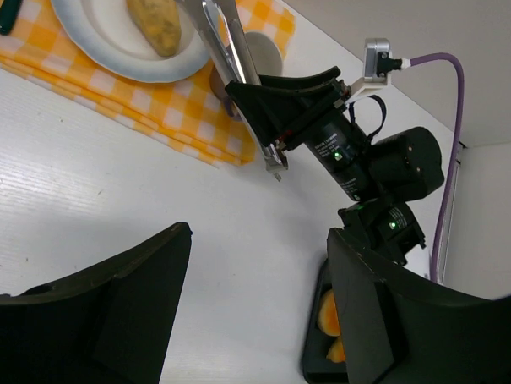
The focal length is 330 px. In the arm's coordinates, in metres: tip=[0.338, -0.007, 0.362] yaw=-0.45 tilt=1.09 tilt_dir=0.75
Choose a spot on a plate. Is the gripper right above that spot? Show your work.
Plate: pixel (95, 18)
Going straight down, the gripper lands at: (116, 224)
Error right in the image: about -0.042 m
Error up in the image: about 0.263 m
Image right, in the arm's axes = (cos(yaw), sin(yaw)) = (cos(-0.45), sin(-0.45)) = (0.900, -0.435)
Image up, in the arm's axes = (-sin(yaw), cos(yaw)) = (0.435, 0.900)
Move = error right * image right + error up * image up = -0.042 * (0.900, -0.435) + 0.263 * (0.435, 0.900) = (0.077, 0.255) m
Goal = tip + move = (0.338, -0.007) + (0.077, 0.255) = (0.415, 0.248) m
Length of the move = sqrt(0.077^2 + 0.255^2) = 0.266 m
Lined up (within 0.02 m)? 0.266 >= 0.02, so no
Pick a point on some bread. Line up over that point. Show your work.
Bread: pixel (153, 8)
Going straight down, the gripper lands at: (116, 224)
Error right in the image: about 0.021 m
Error up in the image: about 0.281 m
Image right, in the arm's axes = (cos(yaw), sin(yaw)) = (cos(-0.45), sin(-0.45)) = (0.900, -0.435)
Image up, in the arm's axes = (-sin(yaw), cos(yaw)) = (0.435, 0.900)
Move = error right * image right + error up * image up = 0.021 * (0.900, -0.435) + 0.281 * (0.435, 0.900) = (0.141, 0.244) m
Goal = tip + move = (0.338, -0.007) + (0.141, 0.244) = (0.479, 0.237) m
Length of the move = sqrt(0.141^2 + 0.244^2) = 0.282 m
Already lined up (within 0.02 m)? 0.282 >= 0.02, so no
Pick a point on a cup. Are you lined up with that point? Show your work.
Cup: pixel (265, 53)
Going straight down, the gripper lands at: (116, 224)
Error right in the image: about 0.167 m
Error up in the image: about 0.244 m
Image right, in the arm's axes = (cos(yaw), sin(yaw)) = (cos(-0.45), sin(-0.45)) = (0.900, -0.435)
Image up, in the arm's axes = (-sin(yaw), cos(yaw)) = (0.435, 0.900)
Move = error right * image right + error up * image up = 0.167 * (0.900, -0.435) + 0.244 * (0.435, 0.900) = (0.256, 0.147) m
Goal = tip + move = (0.338, -0.007) + (0.256, 0.147) = (0.594, 0.140) m
Length of the move = sqrt(0.256^2 + 0.147^2) = 0.295 m
Lined up (within 0.02 m)? 0.295 >= 0.02, so no
